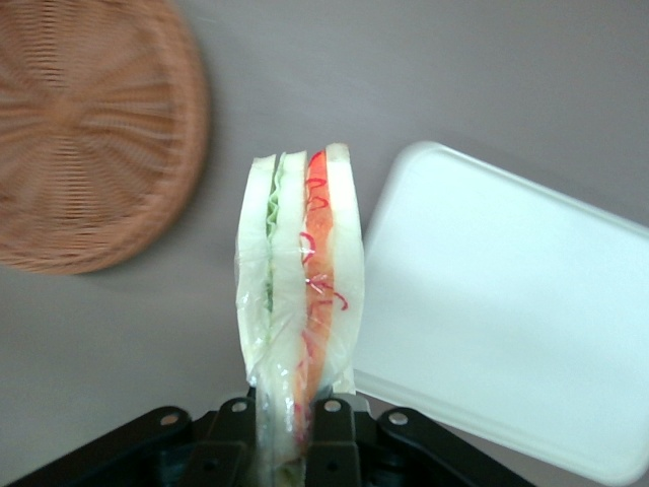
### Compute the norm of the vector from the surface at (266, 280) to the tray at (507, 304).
Estimated: 13.4 inches.

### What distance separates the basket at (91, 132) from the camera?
Maybe 14.7 inches.

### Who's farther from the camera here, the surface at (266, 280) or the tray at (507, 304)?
The tray at (507, 304) is further away.

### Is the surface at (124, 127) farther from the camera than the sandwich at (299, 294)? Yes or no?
Yes.

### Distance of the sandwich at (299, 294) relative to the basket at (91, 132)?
Best guess: 13.5 inches.

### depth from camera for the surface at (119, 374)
Around 17.2 inches.

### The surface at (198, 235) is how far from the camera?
15.9 inches or so.

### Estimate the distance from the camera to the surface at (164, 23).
The depth is 12.3 inches.

